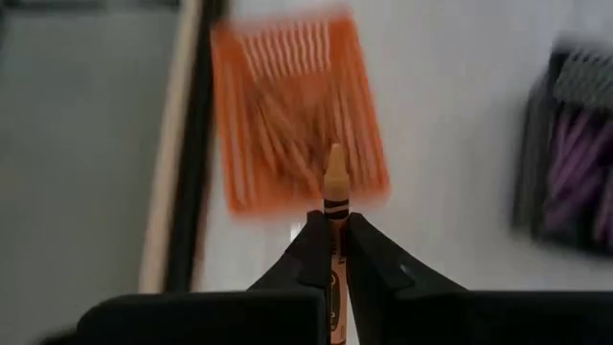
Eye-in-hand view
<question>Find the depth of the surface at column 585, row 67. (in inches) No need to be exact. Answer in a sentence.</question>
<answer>Relative to the camera, the surface at column 585, row 67 sits at a depth of 10 in.</answer>
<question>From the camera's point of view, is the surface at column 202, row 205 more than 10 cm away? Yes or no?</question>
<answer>yes</answer>
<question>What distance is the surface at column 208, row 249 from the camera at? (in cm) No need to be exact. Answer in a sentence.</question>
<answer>The estimated depth of the surface at column 208, row 249 from the camera is 26 cm.</answer>
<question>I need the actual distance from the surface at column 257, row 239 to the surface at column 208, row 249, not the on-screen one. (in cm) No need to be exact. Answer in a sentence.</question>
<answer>The estimated distance from the surface at column 208, row 249 to the surface at column 257, row 239 is 4 cm.</answer>
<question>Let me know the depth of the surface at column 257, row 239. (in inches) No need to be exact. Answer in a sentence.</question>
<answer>From the lens, the surface at column 257, row 239 is about 10 in away.</answer>
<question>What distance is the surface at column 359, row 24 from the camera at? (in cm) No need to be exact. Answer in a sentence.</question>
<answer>The surface at column 359, row 24 appears at a camera distance of 29 cm.</answer>
